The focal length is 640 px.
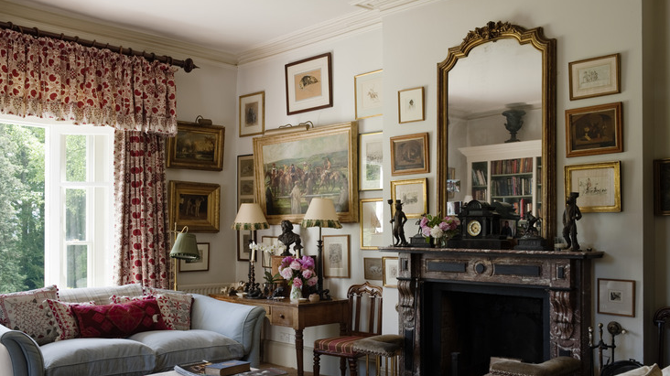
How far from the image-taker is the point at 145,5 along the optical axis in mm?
5576

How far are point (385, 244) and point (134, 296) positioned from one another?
216cm

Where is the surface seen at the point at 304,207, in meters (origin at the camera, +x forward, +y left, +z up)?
(6.36, 0.30, -0.19)

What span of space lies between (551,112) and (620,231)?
2.96 ft

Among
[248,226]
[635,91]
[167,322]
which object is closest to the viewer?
[635,91]

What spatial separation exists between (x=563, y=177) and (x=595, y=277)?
0.68 meters

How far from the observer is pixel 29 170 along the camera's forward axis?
818 centimetres

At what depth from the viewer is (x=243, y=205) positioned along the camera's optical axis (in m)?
6.41

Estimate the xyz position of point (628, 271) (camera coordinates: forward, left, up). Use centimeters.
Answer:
(397, -181, -51)

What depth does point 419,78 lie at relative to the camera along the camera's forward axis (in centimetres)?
509

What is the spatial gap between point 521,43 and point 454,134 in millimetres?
812

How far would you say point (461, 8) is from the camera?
4867 mm

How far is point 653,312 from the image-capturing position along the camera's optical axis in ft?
13.3

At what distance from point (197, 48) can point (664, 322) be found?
16.6 feet

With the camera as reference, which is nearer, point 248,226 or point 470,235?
point 470,235

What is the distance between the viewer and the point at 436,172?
4.97 meters

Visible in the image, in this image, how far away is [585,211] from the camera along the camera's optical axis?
4177mm

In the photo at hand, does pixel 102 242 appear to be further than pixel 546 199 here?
Yes

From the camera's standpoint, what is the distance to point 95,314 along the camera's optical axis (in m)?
4.81

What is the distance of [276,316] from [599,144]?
3077mm

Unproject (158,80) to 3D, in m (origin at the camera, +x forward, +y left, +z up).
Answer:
(6.25, 1.72, 1.05)

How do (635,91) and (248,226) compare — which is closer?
(635,91)

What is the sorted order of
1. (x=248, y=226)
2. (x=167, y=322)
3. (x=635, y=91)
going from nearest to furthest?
1. (x=635, y=91)
2. (x=167, y=322)
3. (x=248, y=226)
